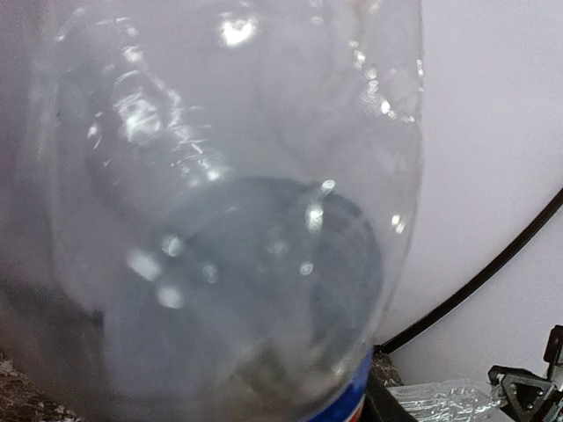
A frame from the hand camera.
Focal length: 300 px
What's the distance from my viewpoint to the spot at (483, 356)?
Maybe 65.5 centimetres.
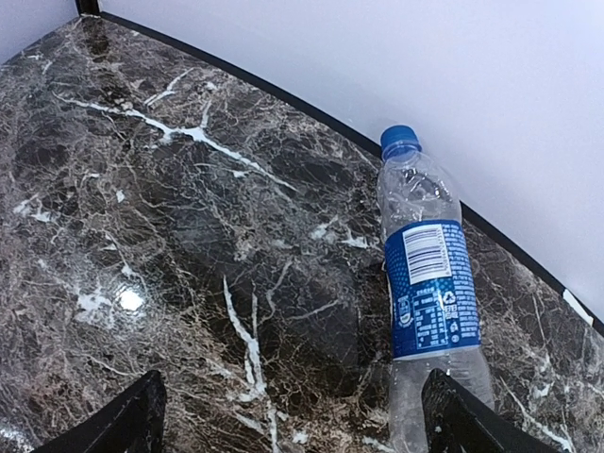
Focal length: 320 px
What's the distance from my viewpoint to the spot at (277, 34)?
Maybe 28.1 centimetres.
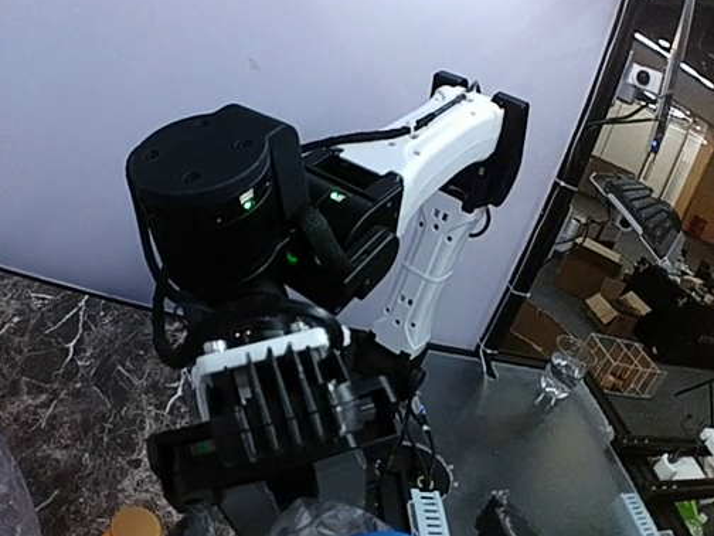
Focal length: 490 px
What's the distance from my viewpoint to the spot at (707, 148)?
Maybe 392.9 centimetres.
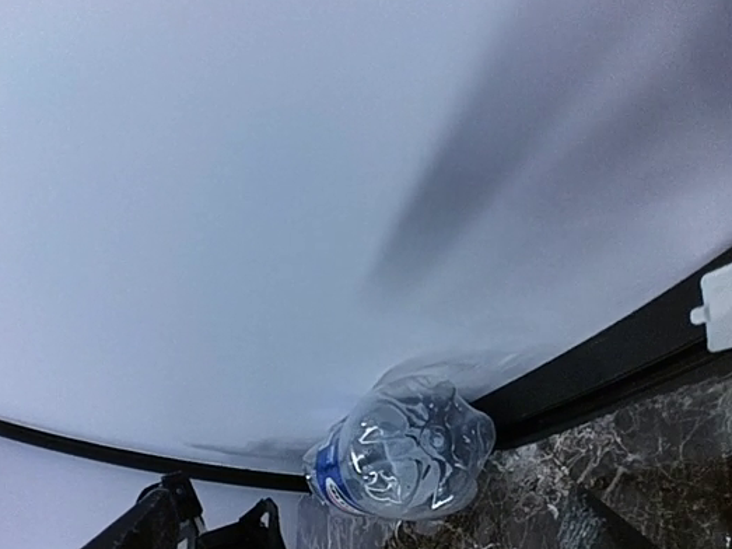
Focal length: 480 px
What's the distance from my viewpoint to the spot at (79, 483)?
Maybe 69.4 centimetres.
